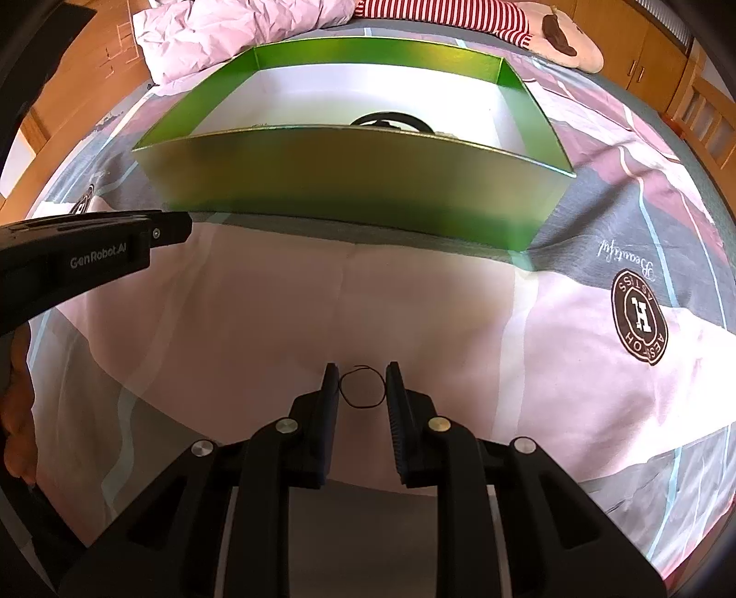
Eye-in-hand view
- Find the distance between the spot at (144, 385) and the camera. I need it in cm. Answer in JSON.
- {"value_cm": 13.4}
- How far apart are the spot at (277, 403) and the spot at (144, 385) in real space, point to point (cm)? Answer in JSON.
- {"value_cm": 9.5}
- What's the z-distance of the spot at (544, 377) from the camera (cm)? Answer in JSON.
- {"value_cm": 13.3}
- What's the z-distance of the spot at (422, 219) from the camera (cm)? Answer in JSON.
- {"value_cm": 16.1}
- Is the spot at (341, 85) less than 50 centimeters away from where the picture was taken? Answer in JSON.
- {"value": true}
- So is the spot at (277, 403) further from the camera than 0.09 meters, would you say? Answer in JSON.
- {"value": true}
